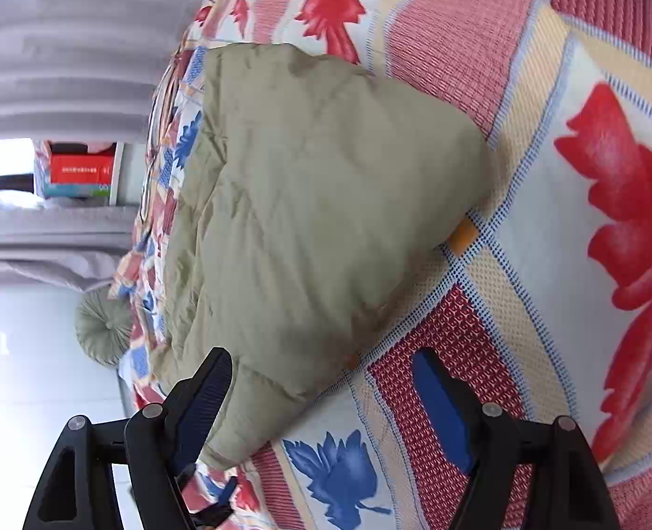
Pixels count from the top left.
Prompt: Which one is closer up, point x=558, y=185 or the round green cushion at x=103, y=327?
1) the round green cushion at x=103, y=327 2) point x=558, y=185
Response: 2

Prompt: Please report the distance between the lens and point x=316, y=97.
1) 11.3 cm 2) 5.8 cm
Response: 1

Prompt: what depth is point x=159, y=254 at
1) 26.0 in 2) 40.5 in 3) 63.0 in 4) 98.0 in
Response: 1

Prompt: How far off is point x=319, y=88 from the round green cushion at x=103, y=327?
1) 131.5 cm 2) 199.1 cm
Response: 1

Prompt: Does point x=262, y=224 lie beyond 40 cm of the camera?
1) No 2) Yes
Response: 1

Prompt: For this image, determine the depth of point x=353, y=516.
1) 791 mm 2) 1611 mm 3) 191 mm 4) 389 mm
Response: 3

